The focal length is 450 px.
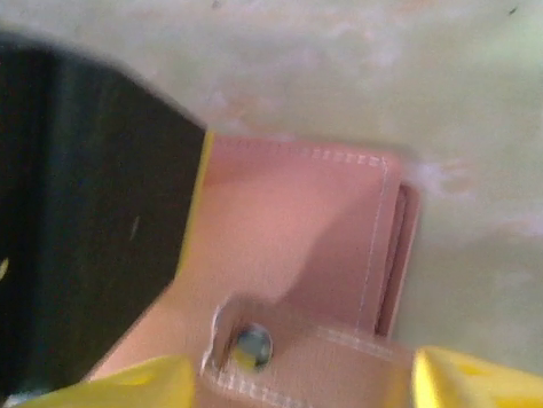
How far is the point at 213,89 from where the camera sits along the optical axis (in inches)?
5.55

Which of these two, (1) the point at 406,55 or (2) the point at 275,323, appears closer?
(2) the point at 275,323

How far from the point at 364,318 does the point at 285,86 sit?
7.1 cm

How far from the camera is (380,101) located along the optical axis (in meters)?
0.12

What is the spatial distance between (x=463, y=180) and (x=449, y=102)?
0.074 feet

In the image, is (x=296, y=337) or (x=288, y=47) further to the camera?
(x=288, y=47)

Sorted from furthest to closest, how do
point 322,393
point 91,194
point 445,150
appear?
point 445,150
point 322,393
point 91,194

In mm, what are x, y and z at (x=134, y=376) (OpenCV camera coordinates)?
(-25, 31, 83)

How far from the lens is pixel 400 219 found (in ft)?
0.38

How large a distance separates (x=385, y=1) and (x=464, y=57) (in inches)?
1.19

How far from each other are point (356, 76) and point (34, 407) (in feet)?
0.36

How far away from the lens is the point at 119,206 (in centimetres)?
7.2

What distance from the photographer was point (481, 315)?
0.10 meters

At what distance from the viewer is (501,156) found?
11.3cm

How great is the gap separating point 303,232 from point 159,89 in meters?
0.07

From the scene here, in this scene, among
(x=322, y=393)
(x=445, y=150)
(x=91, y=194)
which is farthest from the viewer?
(x=445, y=150)

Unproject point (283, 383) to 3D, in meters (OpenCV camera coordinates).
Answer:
(0.003, 0.039, 0.097)

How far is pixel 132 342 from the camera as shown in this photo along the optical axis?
0.404ft

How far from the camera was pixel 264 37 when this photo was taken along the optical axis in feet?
0.46

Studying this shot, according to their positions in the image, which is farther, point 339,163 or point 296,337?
point 339,163

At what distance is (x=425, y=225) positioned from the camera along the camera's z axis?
114 mm

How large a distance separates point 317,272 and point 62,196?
0.212ft

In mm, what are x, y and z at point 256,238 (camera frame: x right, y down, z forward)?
(-4, 9, 117)
